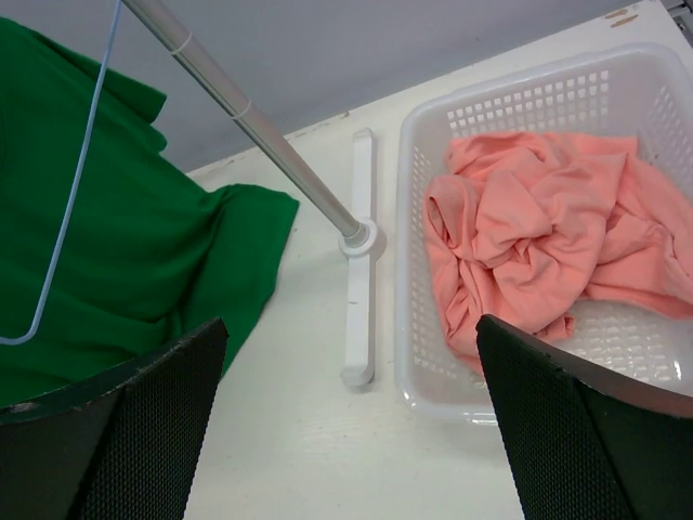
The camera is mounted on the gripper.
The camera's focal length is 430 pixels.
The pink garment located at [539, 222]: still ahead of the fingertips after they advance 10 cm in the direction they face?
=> yes
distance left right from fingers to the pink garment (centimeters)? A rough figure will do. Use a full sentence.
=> For the fingers to line up with the pink garment, the hand should shift 17 cm right.
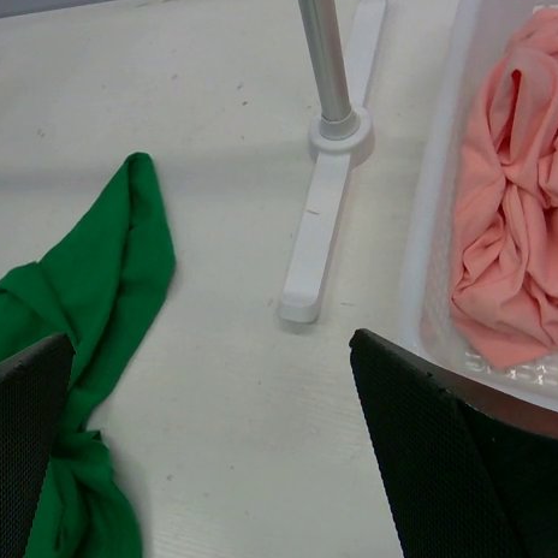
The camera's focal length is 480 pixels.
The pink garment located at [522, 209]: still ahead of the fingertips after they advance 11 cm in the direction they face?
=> yes
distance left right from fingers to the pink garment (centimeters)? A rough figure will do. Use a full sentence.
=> For the fingers to line up with the pink garment, the hand should shift 20 cm right.
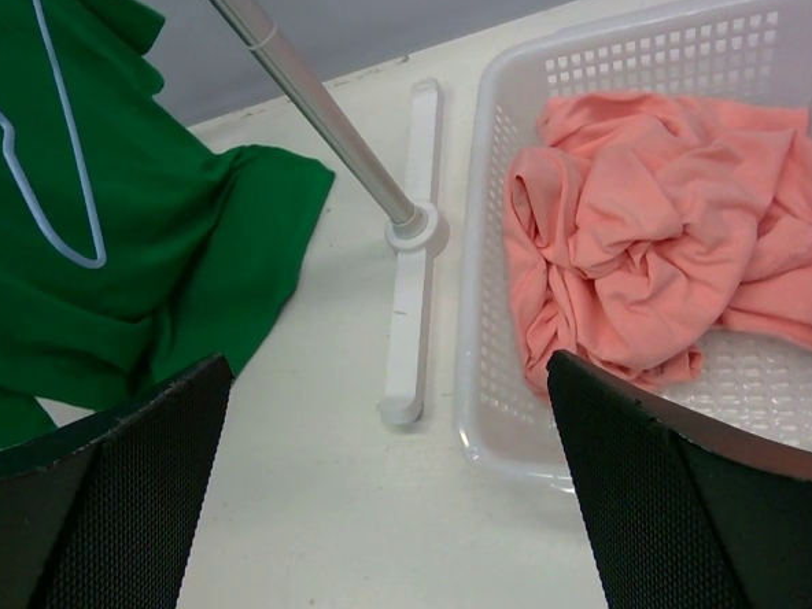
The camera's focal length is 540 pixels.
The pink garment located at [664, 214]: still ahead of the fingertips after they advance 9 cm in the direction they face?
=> yes
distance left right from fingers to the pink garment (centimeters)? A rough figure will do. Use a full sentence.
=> For the fingers to line up with the pink garment, the hand should shift 18 cm right.
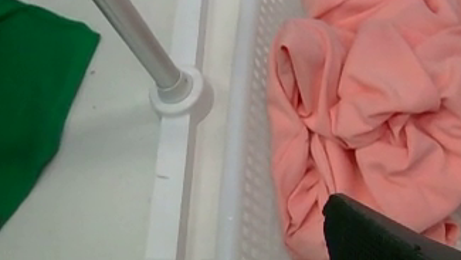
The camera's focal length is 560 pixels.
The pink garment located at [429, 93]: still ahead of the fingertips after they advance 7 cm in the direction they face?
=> yes
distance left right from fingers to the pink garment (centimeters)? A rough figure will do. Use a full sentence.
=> For the fingers to line up with the pink garment, the hand should shift 18 cm right.
